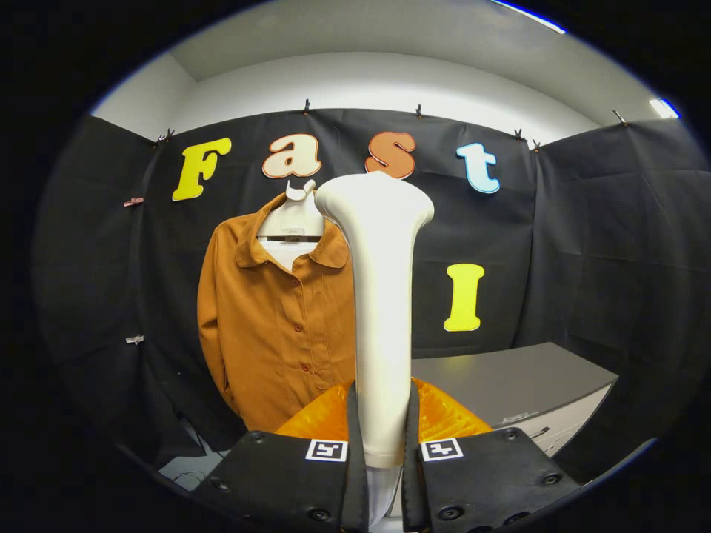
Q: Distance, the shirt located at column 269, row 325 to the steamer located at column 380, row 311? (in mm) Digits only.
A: 390
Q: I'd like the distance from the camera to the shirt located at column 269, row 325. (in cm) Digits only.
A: 44
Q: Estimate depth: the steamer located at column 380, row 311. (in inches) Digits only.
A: 4
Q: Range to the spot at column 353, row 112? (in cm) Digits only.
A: 87
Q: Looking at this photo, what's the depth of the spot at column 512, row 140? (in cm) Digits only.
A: 88
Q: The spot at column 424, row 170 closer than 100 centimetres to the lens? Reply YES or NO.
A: YES
